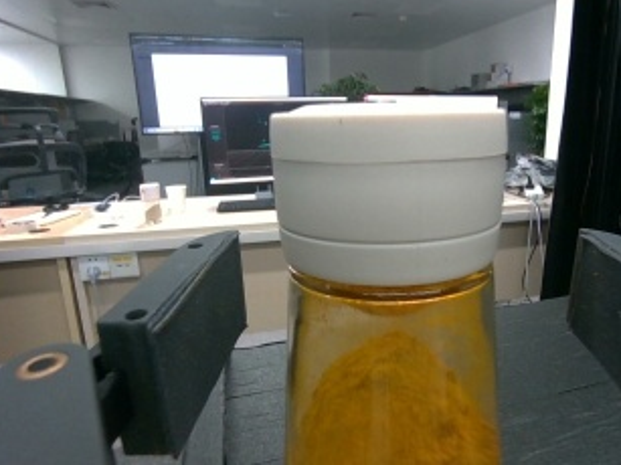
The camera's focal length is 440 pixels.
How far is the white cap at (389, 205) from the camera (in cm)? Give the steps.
Physical size ≈ 2.9 cm
Opposite edges: (389, 104), (389, 284)
Apparent size = 284 - 104 = 180 px
Depth = focal length × physical size / apparent size = 440 × 2.9 / 180 = 7.1 cm
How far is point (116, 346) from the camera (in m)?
0.065
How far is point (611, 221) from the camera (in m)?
1.198
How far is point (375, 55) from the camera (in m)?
4.678
